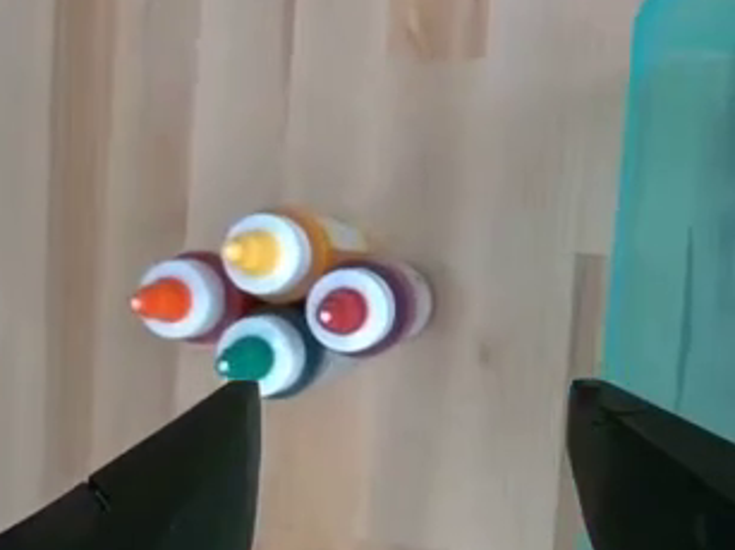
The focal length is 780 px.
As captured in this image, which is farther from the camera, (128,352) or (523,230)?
(128,352)

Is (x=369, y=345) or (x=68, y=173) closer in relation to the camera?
(x=369, y=345)

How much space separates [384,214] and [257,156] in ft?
0.215

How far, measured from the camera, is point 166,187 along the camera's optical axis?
369 millimetres

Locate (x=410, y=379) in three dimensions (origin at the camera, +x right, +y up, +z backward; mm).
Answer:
(19, -46, -344)

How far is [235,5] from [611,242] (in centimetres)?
20.0

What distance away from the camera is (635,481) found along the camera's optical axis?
0.286 ft

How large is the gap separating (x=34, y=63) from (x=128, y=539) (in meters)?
0.376

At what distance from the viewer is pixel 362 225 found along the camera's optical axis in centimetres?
34.8

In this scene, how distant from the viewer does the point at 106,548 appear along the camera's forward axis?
0.060 metres

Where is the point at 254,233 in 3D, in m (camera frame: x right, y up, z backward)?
(-0.037, 0.014, -0.254)

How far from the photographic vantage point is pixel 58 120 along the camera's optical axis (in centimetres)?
38.2

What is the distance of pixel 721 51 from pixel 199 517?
12.26 inches

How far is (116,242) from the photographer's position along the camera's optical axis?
0.375 m

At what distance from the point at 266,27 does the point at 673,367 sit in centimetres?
23.2

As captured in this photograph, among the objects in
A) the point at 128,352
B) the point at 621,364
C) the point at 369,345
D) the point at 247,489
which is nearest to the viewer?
the point at 247,489

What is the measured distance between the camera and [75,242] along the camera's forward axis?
14.95 inches

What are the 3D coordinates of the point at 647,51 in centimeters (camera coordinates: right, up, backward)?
(11.4, 9.1, -31.9)

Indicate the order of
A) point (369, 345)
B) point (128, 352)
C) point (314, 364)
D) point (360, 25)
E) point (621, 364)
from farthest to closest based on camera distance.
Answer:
1. point (128, 352)
2. point (360, 25)
3. point (621, 364)
4. point (314, 364)
5. point (369, 345)

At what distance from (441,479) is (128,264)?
17.9 centimetres

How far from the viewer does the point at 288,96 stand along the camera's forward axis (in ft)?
1.168

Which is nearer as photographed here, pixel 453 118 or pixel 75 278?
pixel 453 118

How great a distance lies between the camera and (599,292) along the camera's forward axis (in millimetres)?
326
